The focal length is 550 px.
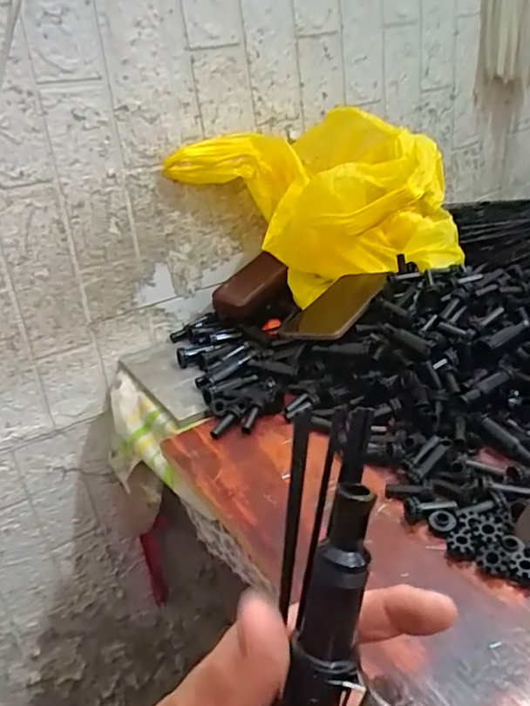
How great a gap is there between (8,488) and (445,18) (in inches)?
36.43

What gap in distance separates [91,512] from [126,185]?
46.6 cm

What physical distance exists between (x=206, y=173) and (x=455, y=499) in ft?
1.581

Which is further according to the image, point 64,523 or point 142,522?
point 64,523

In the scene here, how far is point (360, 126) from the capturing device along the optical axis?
2.295ft

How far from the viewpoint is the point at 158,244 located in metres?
0.721

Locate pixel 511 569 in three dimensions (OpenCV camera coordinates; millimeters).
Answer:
(159, 140, 358)

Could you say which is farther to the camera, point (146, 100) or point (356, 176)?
point (146, 100)

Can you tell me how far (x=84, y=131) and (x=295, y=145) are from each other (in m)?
0.270

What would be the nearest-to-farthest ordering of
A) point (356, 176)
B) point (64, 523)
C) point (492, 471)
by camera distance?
point (492, 471) < point (356, 176) < point (64, 523)

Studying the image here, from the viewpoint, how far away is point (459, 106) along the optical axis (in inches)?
35.69

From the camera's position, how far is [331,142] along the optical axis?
719 millimetres

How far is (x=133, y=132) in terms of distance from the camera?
0.646 m

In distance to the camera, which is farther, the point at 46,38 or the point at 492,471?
the point at 46,38

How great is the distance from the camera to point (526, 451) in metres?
0.453

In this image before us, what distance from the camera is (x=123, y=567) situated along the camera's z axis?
879mm

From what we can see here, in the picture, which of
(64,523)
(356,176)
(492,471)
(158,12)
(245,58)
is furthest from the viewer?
(64,523)

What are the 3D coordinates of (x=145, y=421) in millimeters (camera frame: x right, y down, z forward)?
(-138, 79, 635)

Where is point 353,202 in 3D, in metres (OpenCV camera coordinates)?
(0.091, -0.154, 0.567)

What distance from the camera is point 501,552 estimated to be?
0.367 metres

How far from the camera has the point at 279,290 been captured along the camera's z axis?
743 mm

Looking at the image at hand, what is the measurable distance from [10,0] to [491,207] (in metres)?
0.795

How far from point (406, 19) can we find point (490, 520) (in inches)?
28.73
